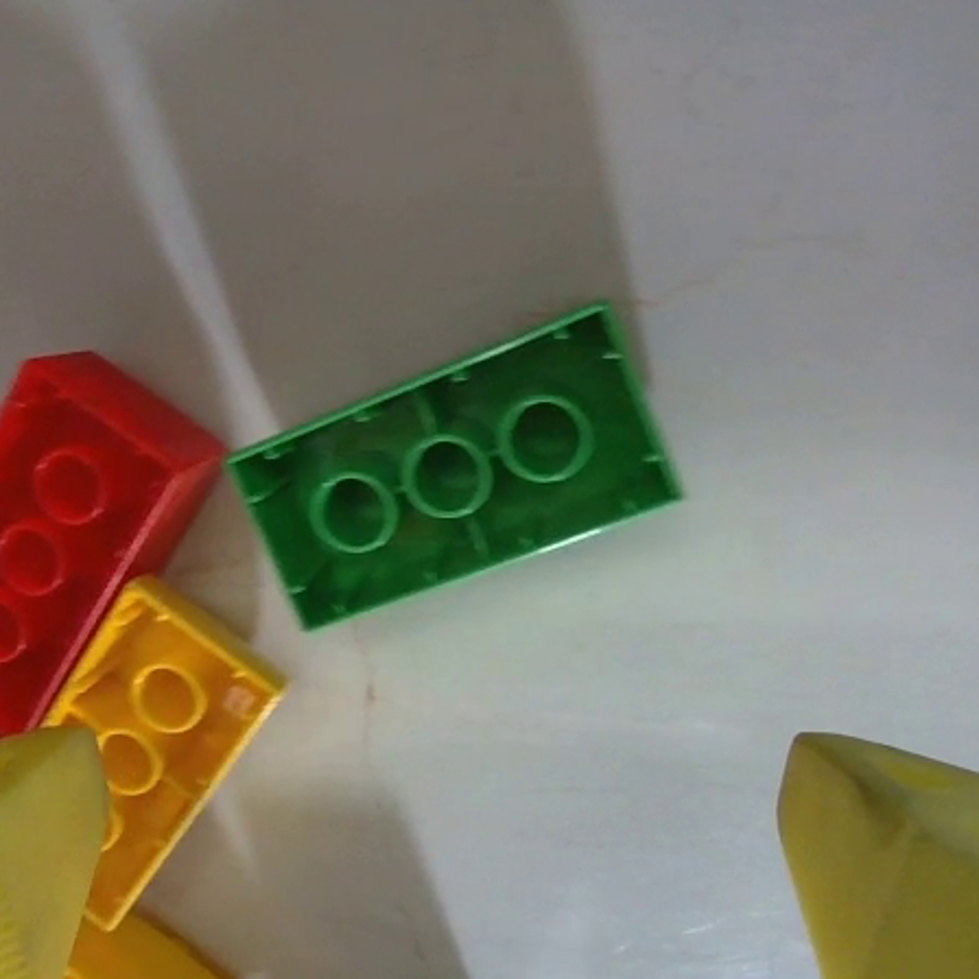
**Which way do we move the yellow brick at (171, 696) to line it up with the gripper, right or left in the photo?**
Right.

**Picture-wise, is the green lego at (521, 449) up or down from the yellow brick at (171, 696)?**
Up.

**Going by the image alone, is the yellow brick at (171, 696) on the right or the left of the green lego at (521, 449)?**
Left.

